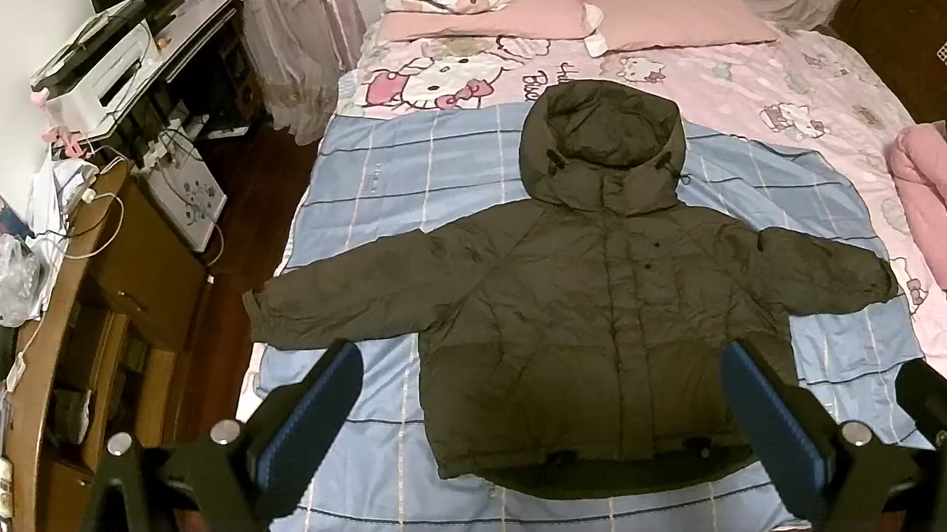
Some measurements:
1. Reading the picture as a north-up map, is the hood at pixel (600, 145) further south than the large dark olive padded jacket at pixel (573, 315)?
Options: yes | no
no
2. Between the large dark olive padded jacket at pixel (573, 315) and the sleeve at pixel (391, 286), which has the larger pixel column number, counting from the image's left edge: the sleeve at pixel (391, 286) or the large dark olive padded jacket at pixel (573, 315)?
Options: the large dark olive padded jacket | the sleeve
the large dark olive padded jacket
3. If the large dark olive padded jacket at pixel (573, 315) were shoved straight toward the sleeve at pixel (391, 286), which way would it slide in the camera's view, right or left?
Options: right | left
left
4. If paint floods the photo upward from the bottom, does the hood at pixel (600, 145) stay clear of it longer than the sleeve at pixel (391, 286)?
Options: yes | no
yes
